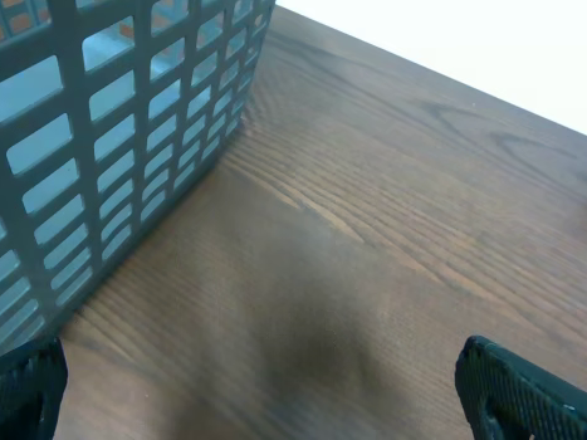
| fingertip distance (the basket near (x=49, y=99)) (cm) | 10.4 |
